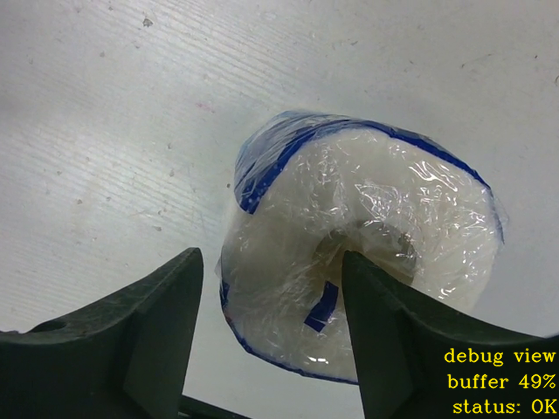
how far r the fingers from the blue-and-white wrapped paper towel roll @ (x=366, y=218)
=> around 4.1 cm
